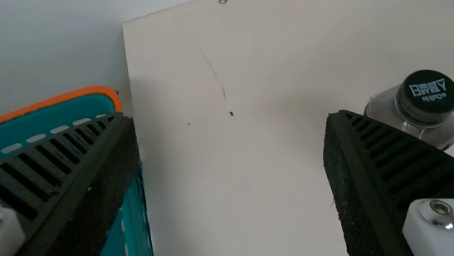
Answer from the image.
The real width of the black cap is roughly 41 millimeters.
